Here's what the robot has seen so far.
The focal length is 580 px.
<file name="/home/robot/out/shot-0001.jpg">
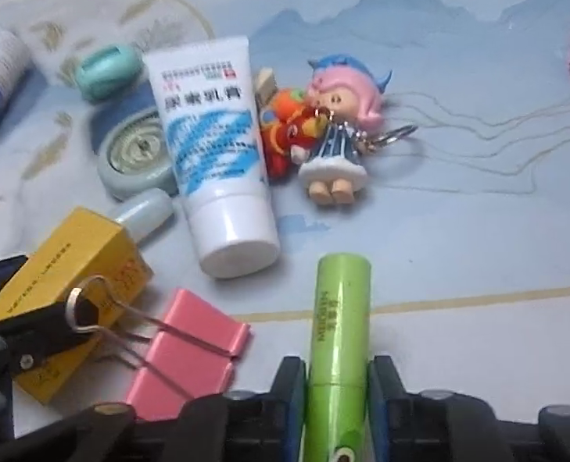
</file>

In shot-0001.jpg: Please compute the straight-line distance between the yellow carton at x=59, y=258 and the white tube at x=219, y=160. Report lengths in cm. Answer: 7.3
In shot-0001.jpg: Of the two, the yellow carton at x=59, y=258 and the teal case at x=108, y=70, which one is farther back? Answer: teal case
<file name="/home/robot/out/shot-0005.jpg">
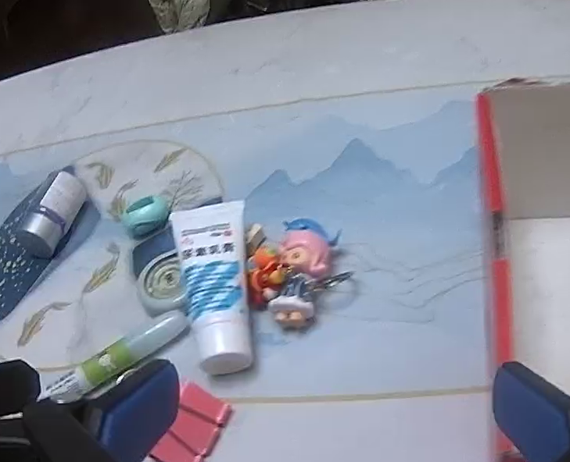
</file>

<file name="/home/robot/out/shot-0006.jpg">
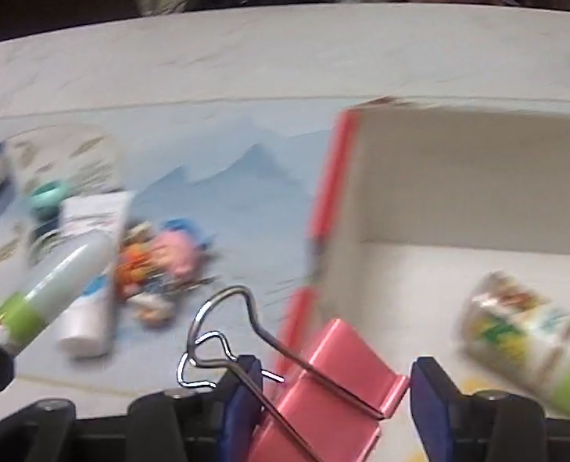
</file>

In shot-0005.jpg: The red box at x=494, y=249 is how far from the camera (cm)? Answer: 24.7
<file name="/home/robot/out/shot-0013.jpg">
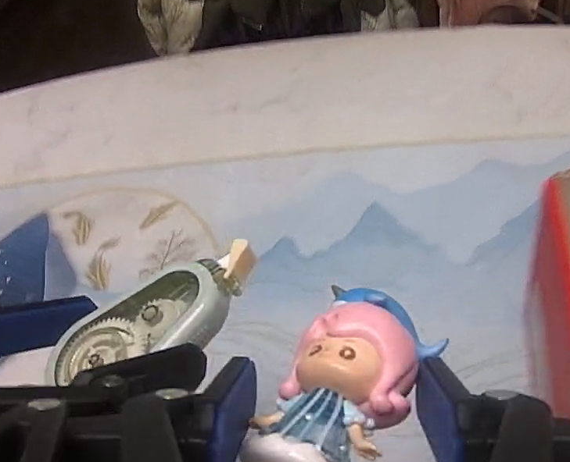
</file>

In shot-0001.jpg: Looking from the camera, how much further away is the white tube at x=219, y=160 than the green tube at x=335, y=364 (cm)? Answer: 9.0
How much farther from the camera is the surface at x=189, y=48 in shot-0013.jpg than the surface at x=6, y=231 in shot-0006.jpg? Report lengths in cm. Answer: 79.6
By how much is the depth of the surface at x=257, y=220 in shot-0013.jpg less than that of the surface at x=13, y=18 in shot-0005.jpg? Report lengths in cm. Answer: 279.8
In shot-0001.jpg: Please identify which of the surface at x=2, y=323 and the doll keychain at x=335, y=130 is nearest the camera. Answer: surface at x=2, y=323
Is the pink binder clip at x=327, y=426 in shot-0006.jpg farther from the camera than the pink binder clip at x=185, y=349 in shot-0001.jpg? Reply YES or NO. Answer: NO
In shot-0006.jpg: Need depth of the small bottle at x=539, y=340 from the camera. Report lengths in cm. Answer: 26.6
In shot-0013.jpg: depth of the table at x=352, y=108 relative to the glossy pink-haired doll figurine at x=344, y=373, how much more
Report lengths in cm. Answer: 36.1
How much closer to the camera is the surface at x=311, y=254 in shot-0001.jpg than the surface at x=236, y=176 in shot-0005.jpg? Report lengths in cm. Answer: 23.9
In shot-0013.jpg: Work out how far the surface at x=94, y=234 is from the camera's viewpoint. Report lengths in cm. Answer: 45.0
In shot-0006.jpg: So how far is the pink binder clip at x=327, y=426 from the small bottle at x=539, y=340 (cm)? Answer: 17.6
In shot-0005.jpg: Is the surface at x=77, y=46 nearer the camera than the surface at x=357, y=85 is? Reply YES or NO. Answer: NO
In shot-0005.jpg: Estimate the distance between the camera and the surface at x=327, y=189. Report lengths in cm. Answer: 44.0
